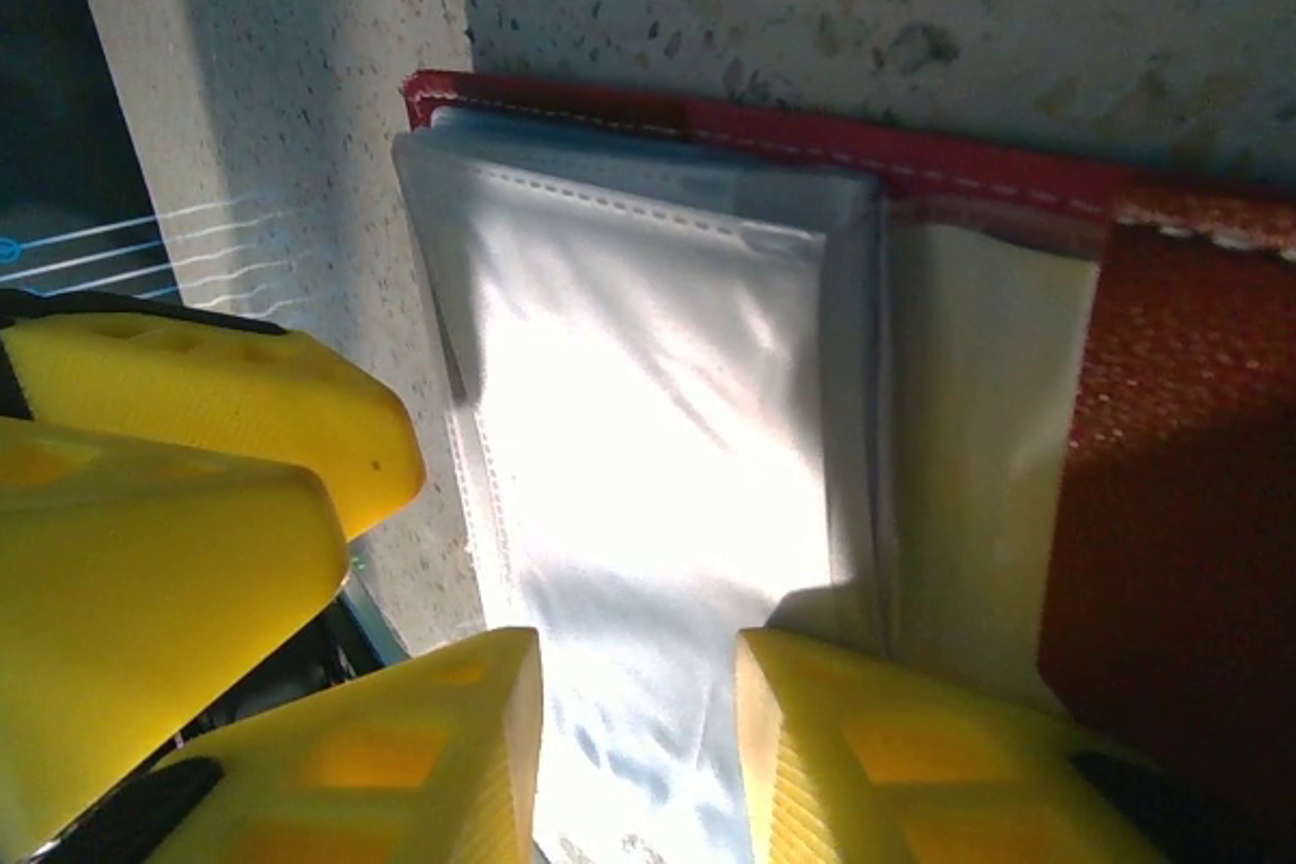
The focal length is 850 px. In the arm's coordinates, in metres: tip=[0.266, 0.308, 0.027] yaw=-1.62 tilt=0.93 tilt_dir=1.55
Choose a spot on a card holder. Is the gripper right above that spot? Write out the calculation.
Card holder: at (1195, 477)
Spot straight below the gripper: (705, 630)
Gap right in the image ≈ 0.039 m
Gap up in the image ≈ 0.041 m
Image right, in the arm's axes = (cos(yaw), sin(yaw)) = (cos(-1.62), sin(-1.62)) = (-0.049, -0.999)
Image up, in the arm's axes = (-sin(yaw), cos(yaw)) = (0.999, -0.049)
Move = gap right × image right + gap up × image up = 0.039 × (-0.049, -0.999) + 0.041 × (0.999, -0.049) = (0.039, -0.041) m
New position = tip + move = (0.266, 0.308) + (0.039, -0.041) = (0.305, 0.267) m
Length of the move = √(0.039² + (-0.041)²) = 0.057 m
Lined up (within 0.02 m)? 0.057 ≥ 0.02, so no
